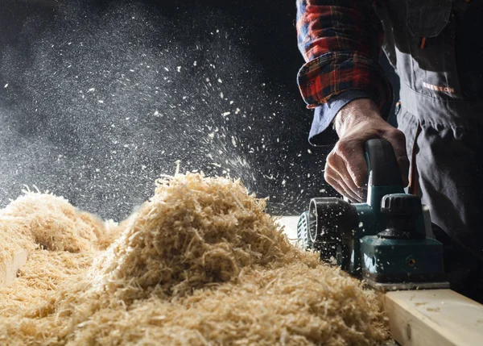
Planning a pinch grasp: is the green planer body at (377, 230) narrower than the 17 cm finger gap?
Yes
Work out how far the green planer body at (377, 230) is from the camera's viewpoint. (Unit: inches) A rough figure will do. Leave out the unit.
36
